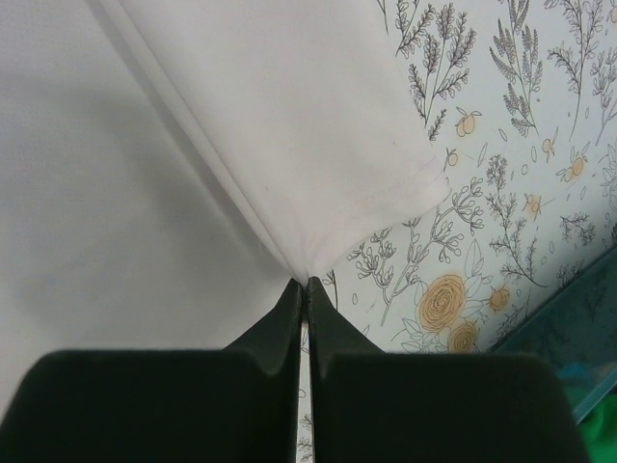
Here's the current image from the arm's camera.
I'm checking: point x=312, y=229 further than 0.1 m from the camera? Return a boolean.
true
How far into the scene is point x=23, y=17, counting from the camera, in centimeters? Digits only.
11.3
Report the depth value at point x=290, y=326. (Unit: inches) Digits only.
3.7
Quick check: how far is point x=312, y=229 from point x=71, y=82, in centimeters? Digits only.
10.7
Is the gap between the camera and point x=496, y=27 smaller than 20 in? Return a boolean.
true
